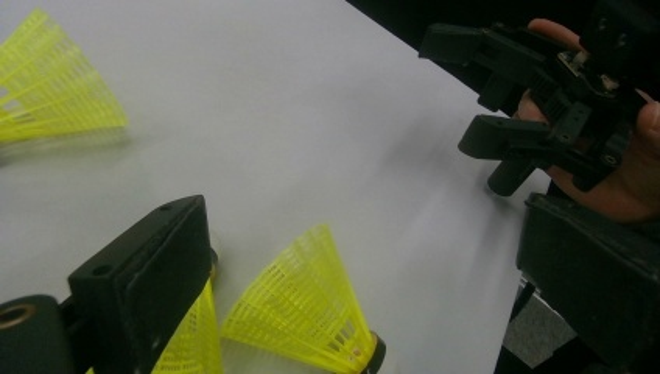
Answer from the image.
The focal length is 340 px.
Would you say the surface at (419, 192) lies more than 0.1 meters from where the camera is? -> yes
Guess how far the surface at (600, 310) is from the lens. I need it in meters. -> Roughly 0.07 meters.
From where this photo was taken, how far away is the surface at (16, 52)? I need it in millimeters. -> About 156 millimeters.
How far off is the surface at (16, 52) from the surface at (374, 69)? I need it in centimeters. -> ~29 centimeters
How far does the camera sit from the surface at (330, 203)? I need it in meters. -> Roughly 0.23 meters.
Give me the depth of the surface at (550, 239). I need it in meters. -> Close to 0.08 meters.
